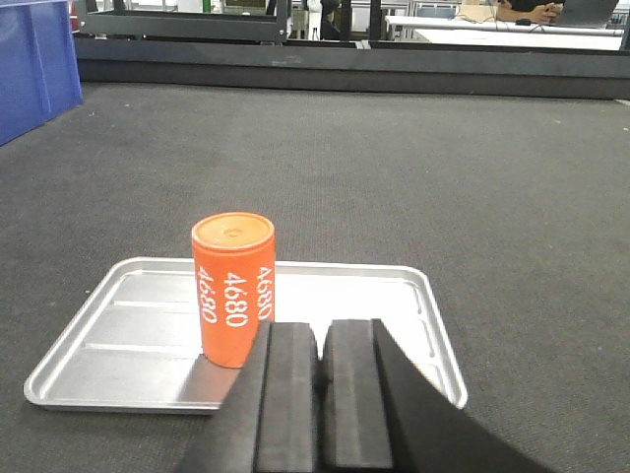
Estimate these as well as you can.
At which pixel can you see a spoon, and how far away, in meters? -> I can't spot any spoon.
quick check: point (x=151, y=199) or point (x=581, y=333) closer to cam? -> Going with point (x=581, y=333).
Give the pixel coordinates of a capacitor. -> (x=233, y=288)
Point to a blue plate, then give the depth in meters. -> There isn't a blue plate in this view.
